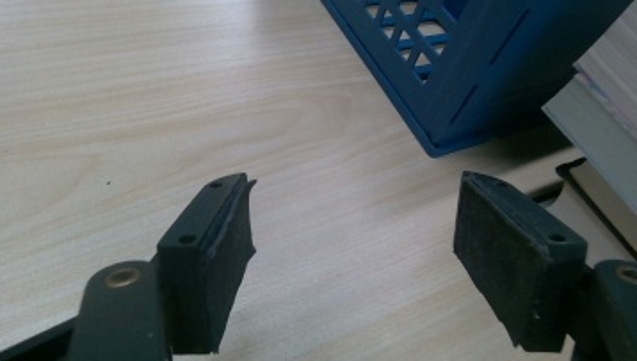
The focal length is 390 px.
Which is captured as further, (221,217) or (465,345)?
(465,345)

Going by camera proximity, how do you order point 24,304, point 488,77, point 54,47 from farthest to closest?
point 54,47, point 488,77, point 24,304

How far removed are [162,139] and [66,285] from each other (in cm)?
7.2

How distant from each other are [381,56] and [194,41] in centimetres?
10.6

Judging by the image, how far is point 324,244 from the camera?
16.3 cm

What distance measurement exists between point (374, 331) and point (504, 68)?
0.118 m

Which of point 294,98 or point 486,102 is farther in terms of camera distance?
point 294,98

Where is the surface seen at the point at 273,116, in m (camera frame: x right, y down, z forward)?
(-0.023, -0.033, 0.197)

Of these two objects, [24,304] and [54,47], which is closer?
[24,304]

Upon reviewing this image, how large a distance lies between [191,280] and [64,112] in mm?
151

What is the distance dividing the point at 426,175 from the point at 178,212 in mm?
118

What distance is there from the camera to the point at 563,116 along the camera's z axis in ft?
0.474

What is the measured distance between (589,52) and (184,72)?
7.05 inches

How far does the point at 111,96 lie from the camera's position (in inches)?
7.29

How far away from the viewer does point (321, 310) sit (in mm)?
148

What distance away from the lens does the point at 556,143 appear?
224 millimetres

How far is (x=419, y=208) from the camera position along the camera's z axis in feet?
0.595

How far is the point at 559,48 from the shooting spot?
16.6 centimetres

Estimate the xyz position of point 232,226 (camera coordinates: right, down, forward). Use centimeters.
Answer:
(-1.9, 1.0, 8.4)

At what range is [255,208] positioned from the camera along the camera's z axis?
167 mm

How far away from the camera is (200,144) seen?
0.589 ft

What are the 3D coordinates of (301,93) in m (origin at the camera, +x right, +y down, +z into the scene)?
(-0.009, -0.047, 0.209)

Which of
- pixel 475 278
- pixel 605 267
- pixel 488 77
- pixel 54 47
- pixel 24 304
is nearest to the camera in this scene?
pixel 605 267
